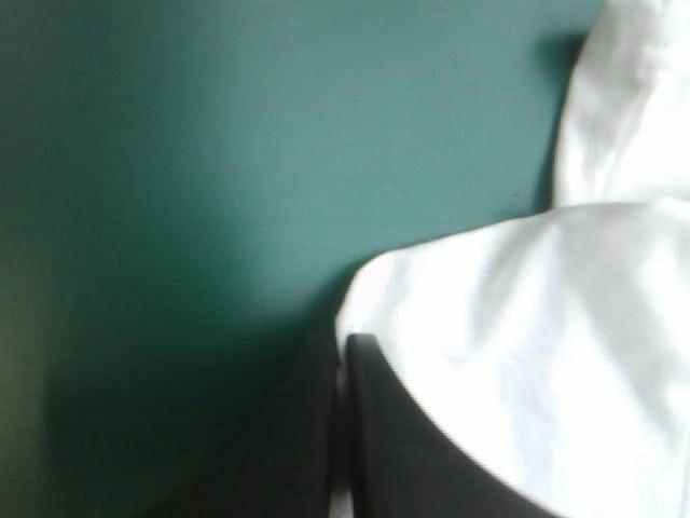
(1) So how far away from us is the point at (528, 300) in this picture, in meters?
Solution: 0.149 m
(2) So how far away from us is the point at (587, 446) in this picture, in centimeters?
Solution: 14.6 cm
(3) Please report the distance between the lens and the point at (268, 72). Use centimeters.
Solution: 14.4 cm
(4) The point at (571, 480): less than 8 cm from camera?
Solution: no
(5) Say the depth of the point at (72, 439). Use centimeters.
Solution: 12.9 cm
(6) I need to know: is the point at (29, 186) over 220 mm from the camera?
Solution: no
